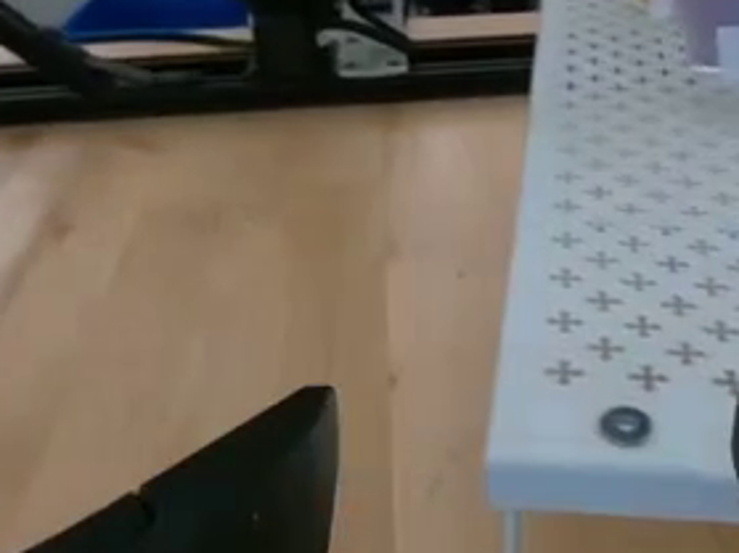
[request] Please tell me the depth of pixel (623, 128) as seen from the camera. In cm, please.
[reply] 24.9 cm
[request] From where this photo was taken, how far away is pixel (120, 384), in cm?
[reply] 38.6 cm
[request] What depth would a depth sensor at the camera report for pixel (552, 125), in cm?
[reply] 25.4 cm
